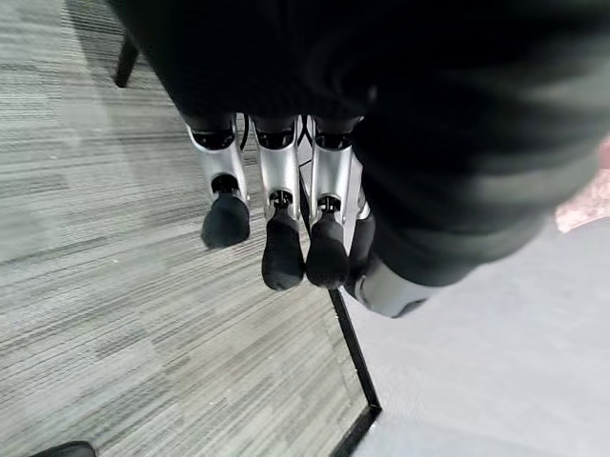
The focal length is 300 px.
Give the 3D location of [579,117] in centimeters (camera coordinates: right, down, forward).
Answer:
(4.4, -2.1, 4.9)

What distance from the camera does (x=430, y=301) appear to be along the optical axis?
0.763m

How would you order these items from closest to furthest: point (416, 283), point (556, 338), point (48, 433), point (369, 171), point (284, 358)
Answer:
point (369, 171) → point (416, 283) → point (48, 433) → point (556, 338) → point (284, 358)

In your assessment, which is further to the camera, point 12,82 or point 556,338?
point 556,338

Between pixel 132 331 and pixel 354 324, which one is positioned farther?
pixel 354 324

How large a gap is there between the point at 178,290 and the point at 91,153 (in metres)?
0.285

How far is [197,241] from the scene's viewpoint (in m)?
0.639

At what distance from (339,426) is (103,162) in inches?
36.80

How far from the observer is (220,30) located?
0.199 feet

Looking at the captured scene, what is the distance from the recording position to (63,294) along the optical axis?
1.529 ft

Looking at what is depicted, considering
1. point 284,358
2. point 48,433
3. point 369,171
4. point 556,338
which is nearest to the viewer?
point 369,171

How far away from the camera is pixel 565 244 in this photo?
550 mm

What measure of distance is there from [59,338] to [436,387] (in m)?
0.860

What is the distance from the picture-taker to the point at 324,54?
0.057 m

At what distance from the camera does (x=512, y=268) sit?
2.033ft

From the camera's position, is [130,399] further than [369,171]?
Yes

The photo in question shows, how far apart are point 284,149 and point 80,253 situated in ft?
1.668

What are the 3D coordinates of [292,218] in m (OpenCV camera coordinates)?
(-0.010, -0.014, 0.152)

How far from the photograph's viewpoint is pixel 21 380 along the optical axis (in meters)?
0.419

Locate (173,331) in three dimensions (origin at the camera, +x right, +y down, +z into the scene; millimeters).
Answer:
(-267, 168, 583)

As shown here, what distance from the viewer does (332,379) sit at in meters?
0.929

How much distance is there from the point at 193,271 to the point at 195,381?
0.221 metres

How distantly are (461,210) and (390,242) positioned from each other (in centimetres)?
2.6
